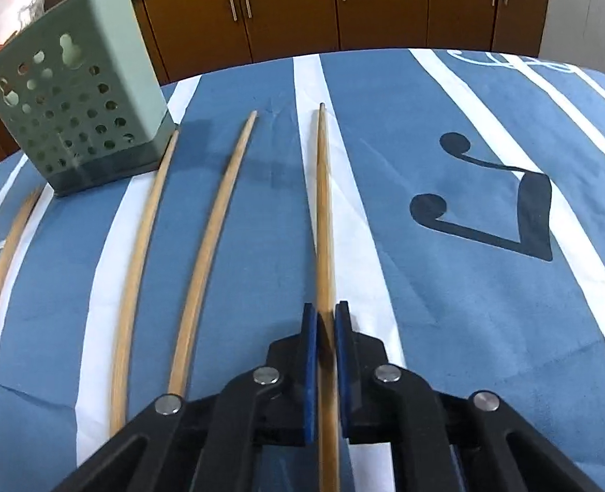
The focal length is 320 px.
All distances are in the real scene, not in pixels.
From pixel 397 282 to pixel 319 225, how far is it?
0.048 meters

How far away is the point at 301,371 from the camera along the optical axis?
3.14 inches

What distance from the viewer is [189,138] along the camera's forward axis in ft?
0.755

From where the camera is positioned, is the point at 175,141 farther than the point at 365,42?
No

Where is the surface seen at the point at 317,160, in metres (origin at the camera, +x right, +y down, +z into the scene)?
(0.009, -0.053, 0.191)

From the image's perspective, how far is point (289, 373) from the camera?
81 millimetres

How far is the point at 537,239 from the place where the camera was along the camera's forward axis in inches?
5.37

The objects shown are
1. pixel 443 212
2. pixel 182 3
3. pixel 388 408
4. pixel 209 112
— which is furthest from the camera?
pixel 182 3

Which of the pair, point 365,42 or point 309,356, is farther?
point 365,42

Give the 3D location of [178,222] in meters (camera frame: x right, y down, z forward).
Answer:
(-0.073, -0.013, 0.177)

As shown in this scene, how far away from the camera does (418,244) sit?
146mm

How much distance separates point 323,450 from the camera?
99 millimetres

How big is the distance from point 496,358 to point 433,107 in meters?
0.193

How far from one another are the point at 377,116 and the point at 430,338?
6.47 inches

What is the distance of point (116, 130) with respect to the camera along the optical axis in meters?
0.184

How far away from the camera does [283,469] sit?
3.81 inches

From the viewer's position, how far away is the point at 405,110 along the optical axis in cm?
21.9

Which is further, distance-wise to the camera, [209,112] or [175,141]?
[209,112]

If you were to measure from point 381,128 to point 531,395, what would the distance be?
187 millimetres

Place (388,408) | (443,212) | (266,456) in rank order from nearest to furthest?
(388,408) → (266,456) → (443,212)

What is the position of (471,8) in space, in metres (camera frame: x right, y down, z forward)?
(0.751, -1.088, 0.997)

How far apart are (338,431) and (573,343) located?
113 mm

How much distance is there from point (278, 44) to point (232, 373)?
134.1 centimetres
